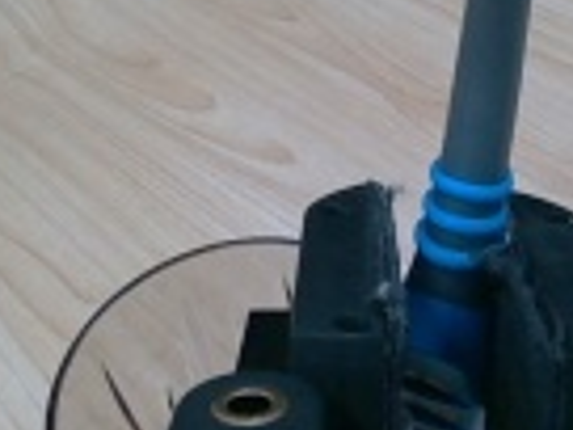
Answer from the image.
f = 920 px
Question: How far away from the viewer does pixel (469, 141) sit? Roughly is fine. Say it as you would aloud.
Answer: Nine centimetres.

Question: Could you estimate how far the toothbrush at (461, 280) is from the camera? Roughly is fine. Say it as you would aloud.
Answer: Nine centimetres.

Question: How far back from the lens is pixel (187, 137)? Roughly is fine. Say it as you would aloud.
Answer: Thirty-eight centimetres.

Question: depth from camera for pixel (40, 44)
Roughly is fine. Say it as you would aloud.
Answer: Forty-four centimetres.

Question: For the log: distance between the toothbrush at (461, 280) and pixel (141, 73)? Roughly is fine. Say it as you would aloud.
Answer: Thirty-four centimetres.

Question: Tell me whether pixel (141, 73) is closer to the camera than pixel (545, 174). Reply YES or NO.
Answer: NO.

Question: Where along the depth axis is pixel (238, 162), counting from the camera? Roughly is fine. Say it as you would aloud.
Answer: Thirty-seven centimetres.

